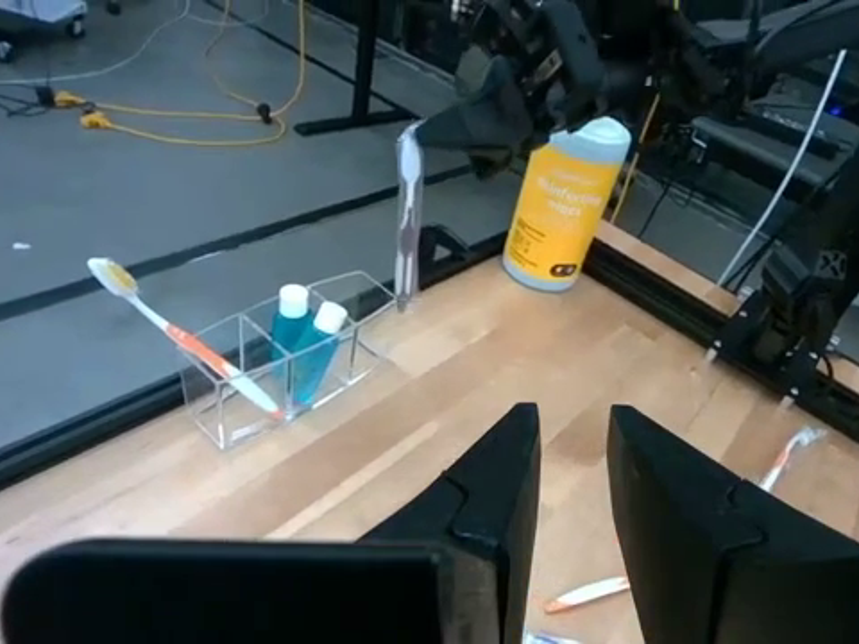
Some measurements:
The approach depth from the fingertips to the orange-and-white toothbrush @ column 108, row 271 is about 0.28 m.
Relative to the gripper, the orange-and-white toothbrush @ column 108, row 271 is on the left.
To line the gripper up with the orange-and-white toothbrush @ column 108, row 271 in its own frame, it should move 0.29 m to the left and 0.04 m down.
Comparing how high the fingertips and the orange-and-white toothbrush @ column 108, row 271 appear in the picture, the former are lower.
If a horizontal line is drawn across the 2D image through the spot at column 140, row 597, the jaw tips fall above it.
